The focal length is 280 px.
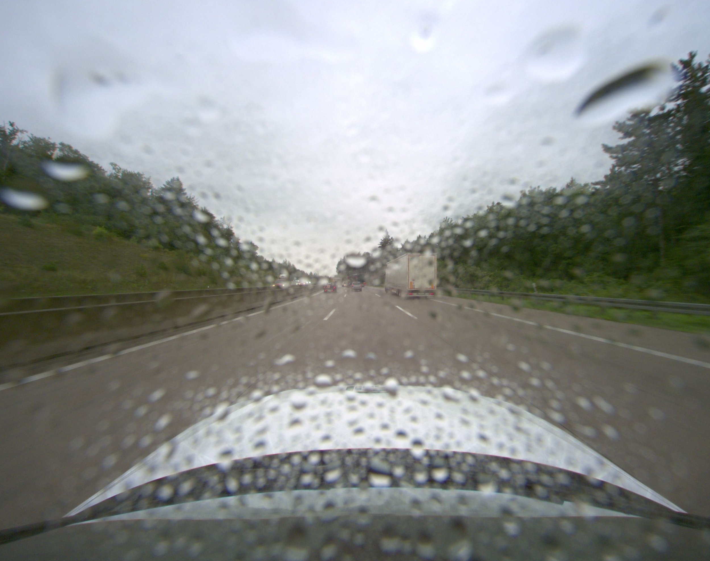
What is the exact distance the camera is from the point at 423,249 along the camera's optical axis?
896 inches

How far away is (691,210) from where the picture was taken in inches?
717

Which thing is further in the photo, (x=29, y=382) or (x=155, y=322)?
(x=155, y=322)

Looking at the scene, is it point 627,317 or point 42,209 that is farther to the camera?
point 42,209

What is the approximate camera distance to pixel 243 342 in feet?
24.4

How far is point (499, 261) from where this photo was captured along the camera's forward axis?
43.9 m

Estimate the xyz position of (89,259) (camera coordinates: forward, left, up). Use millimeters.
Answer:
(37698, 34776, 2714)

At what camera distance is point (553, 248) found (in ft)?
99.0

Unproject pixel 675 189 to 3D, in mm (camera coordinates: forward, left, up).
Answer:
(20393, -24774, 6934)

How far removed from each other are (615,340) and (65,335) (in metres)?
12.9

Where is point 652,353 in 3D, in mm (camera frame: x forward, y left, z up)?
(5395, -6064, -1464)

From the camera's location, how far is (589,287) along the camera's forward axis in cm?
1946

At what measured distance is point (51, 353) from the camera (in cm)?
612

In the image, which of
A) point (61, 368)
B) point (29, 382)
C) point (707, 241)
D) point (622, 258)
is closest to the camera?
point (29, 382)

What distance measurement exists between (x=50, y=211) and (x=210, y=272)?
30705 mm

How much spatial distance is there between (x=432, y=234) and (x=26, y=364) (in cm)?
2184

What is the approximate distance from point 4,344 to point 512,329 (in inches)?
468

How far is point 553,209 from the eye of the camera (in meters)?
32.9

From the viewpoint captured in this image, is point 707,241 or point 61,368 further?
point 707,241

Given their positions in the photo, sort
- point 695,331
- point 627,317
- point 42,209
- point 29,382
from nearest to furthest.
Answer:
point 29,382 → point 695,331 → point 627,317 → point 42,209

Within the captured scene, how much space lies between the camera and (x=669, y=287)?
12.6m

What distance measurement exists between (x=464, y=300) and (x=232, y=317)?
52.7 ft

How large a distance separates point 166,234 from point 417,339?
9388 centimetres
